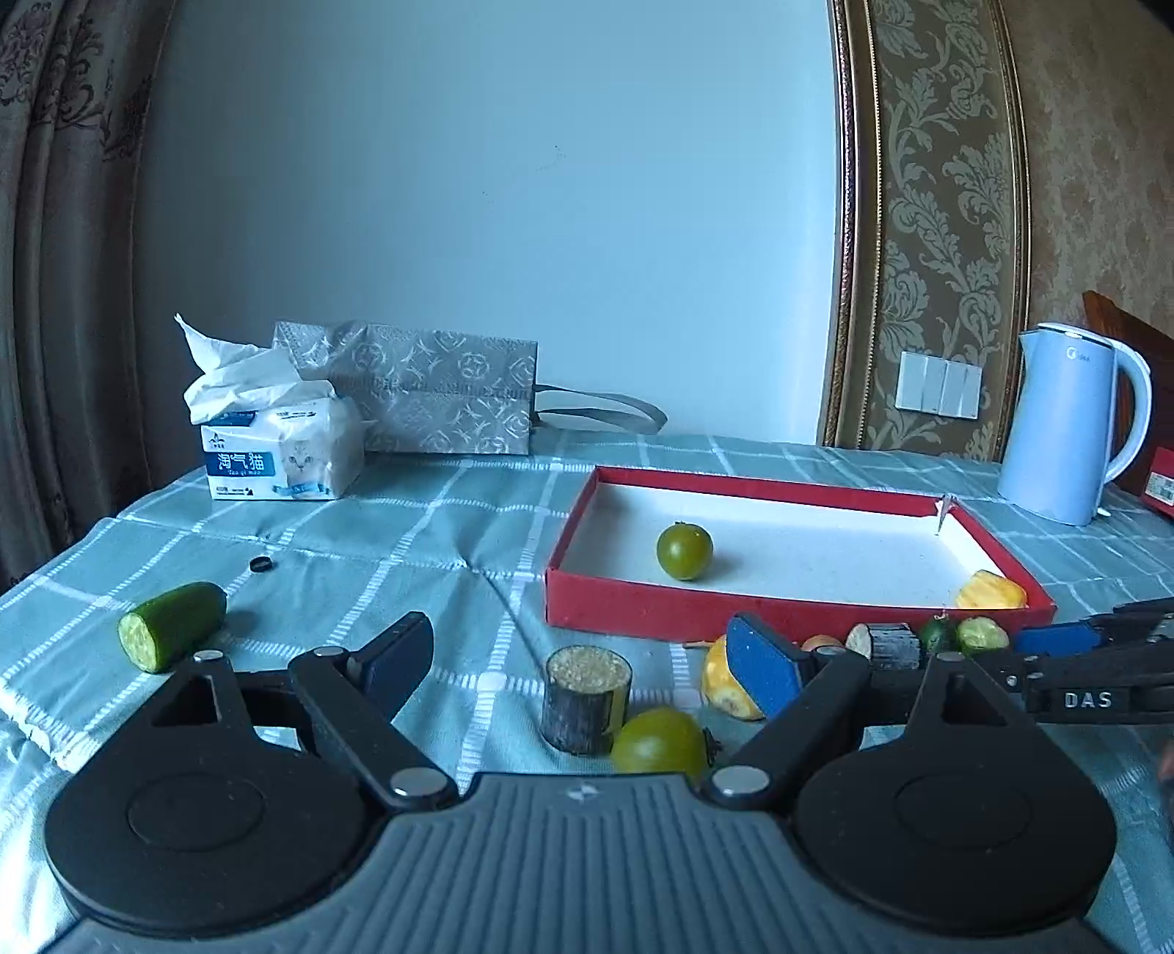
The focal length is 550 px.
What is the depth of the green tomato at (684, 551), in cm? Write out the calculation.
Real size ≈ 3.4 cm
Opposite edges: (657, 551), (712, 551)
Apparent size = 712 - 657 = 55 px
Depth = focal length · real size / apparent size = 550 · 3.4 / 55 = 34.0 cm
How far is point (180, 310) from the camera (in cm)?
77.8
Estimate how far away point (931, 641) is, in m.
0.22
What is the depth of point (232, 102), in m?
0.65
